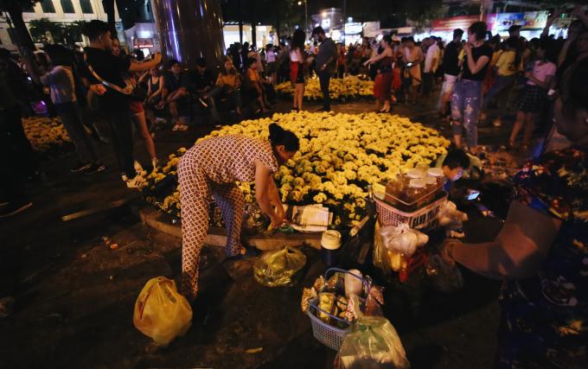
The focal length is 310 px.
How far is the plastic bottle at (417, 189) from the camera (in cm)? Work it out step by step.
Opposite edges: (418, 178), (412, 204)
True size ~ 24.0 cm
Size in the image = sqrt((418 - 412)**2 + (204 - 178)**2) = 27 px
Depth = focal length * true size / size in the image = 310 * 24.0 / 27 = 275.6 cm
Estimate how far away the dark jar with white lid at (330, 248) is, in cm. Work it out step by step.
Opposite edges: (330, 229), (330, 266)
True size ~ 38.4 cm
Size in the image = 266 - 229 = 37 px
Depth = focal length * true size / size in the image = 310 * 38.4 / 37 = 321.7 cm
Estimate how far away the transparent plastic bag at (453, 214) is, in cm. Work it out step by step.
Opposite edges: (439, 207), (461, 226)
True size ~ 30.2 cm
Size in the image = sqrt((461 - 439)**2 + (226 - 207)**2) = 29 px
Depth = focal length * true size / size in the image = 310 * 30.2 / 29 = 322.8 cm
